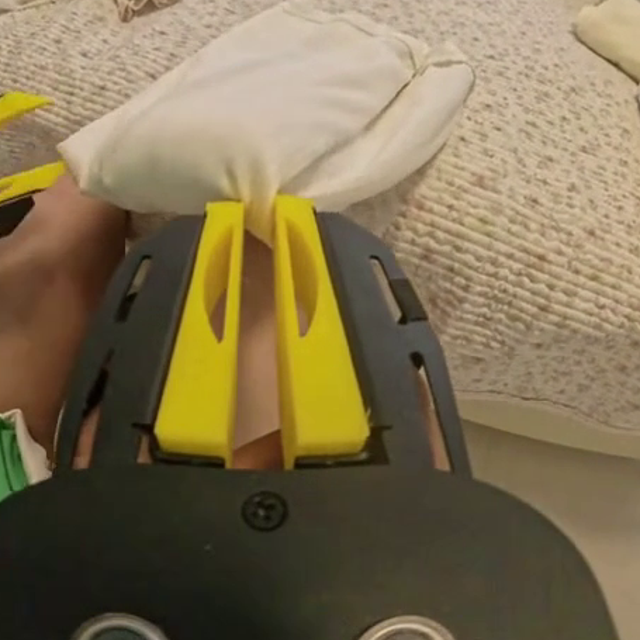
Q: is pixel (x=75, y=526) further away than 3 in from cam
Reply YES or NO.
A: NO.
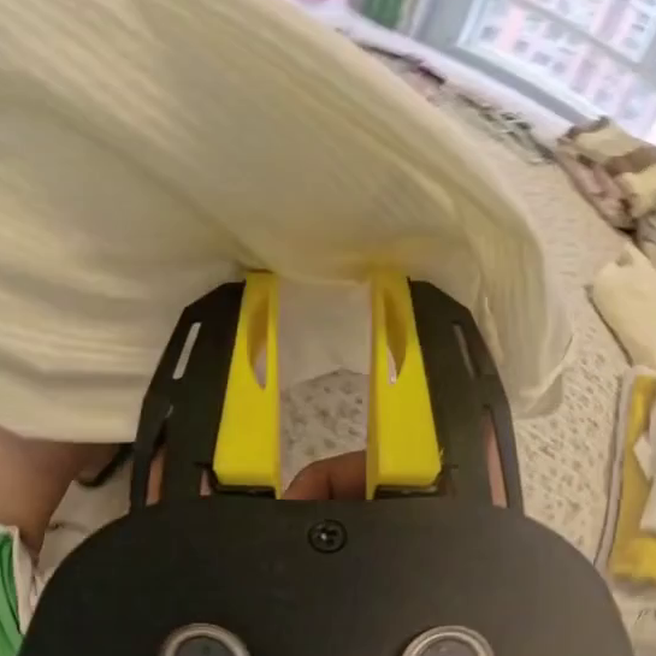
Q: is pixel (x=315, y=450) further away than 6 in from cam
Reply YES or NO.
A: YES.
